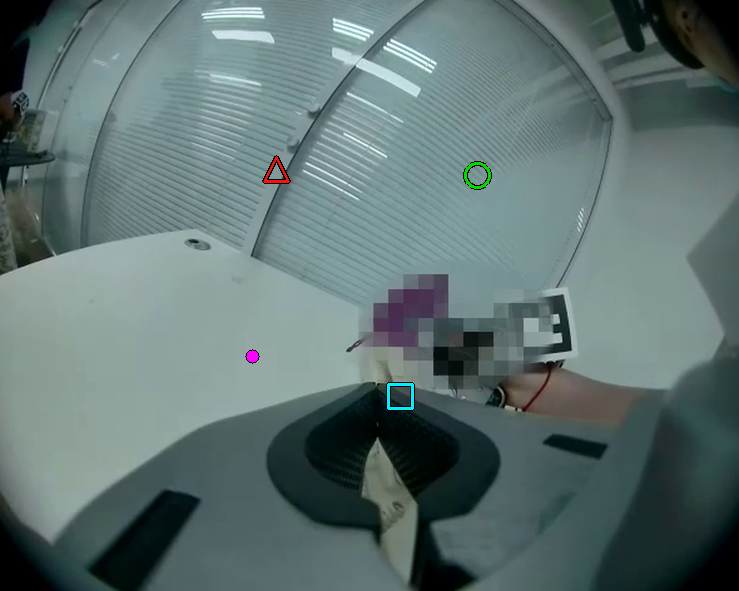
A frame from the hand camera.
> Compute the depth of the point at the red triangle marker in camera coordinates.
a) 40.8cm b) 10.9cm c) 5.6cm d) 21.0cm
a) 40.8cm
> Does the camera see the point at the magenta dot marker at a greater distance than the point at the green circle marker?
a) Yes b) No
b) No
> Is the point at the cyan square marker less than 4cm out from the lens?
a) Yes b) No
b) No
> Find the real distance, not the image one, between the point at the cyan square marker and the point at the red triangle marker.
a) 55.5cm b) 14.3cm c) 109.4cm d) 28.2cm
a) 55.5cm
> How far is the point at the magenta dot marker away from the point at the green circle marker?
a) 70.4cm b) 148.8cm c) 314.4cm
a) 70.4cm
